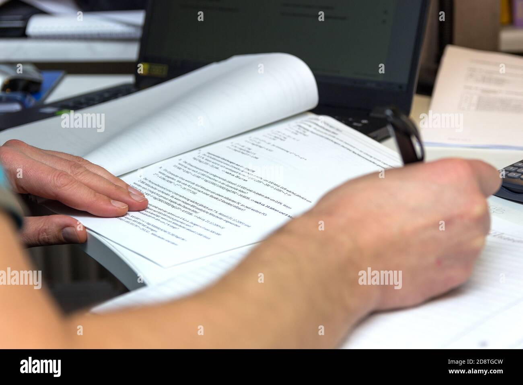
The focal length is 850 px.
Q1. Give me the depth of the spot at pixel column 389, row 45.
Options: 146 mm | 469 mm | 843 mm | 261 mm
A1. 843 mm

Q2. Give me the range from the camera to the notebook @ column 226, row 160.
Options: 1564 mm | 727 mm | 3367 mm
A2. 727 mm

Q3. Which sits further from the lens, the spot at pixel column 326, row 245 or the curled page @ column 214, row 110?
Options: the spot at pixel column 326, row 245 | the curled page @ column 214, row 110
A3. the curled page @ column 214, row 110

